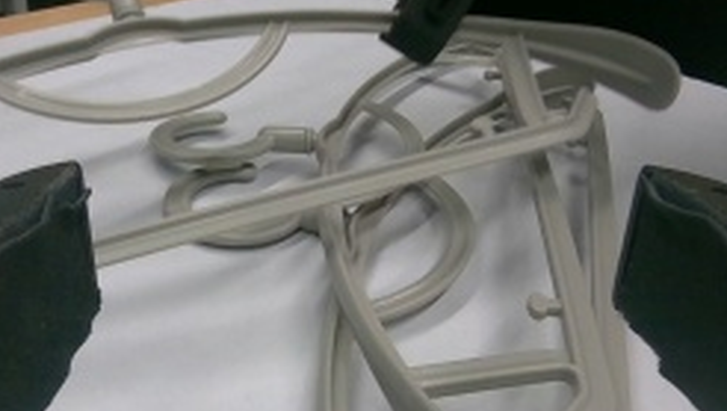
Depth reading at pixel (495, 376) in centimetres? Return JSON.
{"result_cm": 18.2}
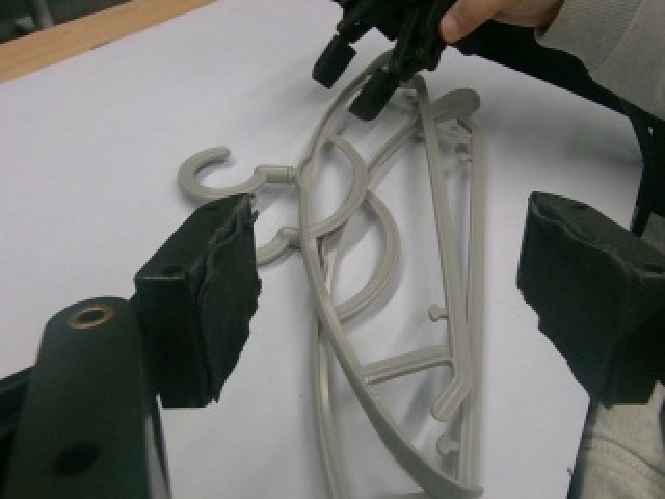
Depth reading at pixel (481, 460) in centimetres? Return JSON.
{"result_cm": 22.7}
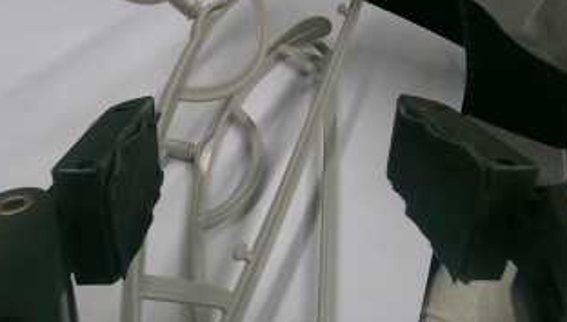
Depth reading at pixel (522, 197) in centimetres? Return JSON.
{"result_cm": 7.8}
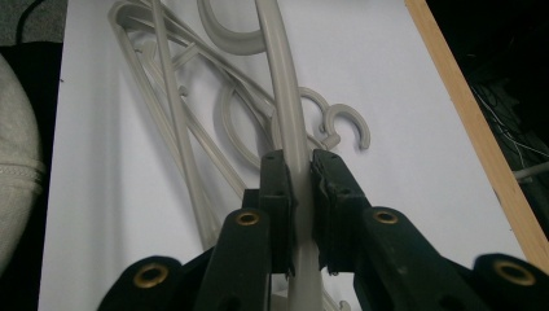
Depth reading at pixel (104, 191) in centimetres? Return JSON.
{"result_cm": 22.2}
